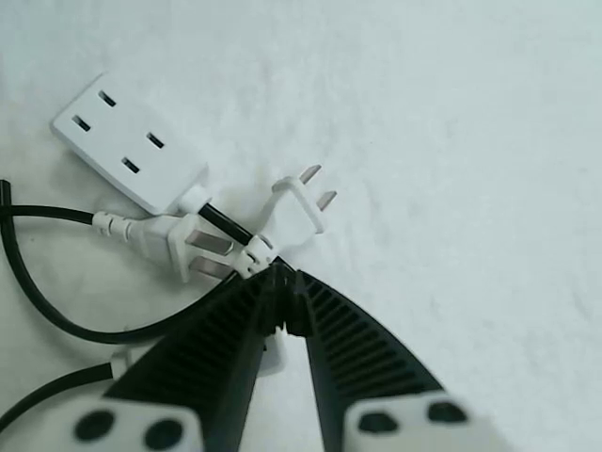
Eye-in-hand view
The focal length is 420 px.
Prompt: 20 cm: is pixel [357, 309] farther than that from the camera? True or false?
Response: False

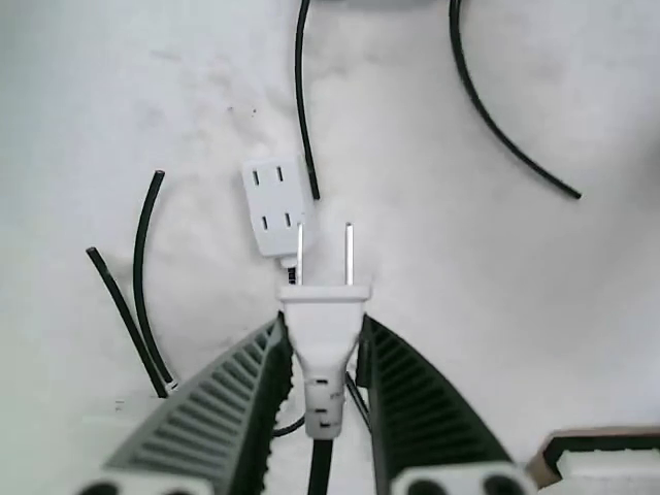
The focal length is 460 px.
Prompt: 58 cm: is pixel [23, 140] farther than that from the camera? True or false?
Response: False

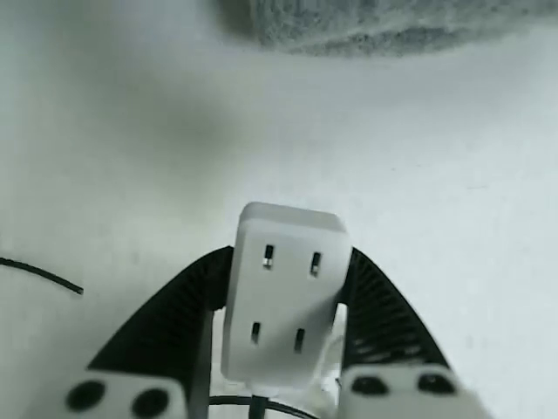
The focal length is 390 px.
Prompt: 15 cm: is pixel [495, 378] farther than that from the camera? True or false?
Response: True

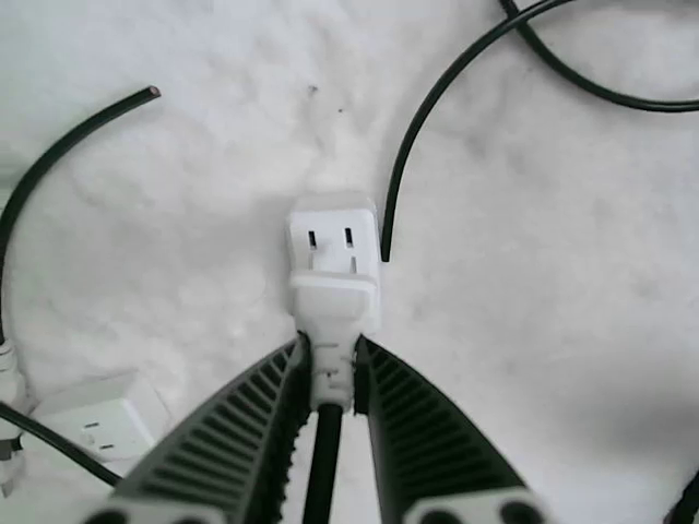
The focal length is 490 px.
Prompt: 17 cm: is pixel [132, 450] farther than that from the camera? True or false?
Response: True

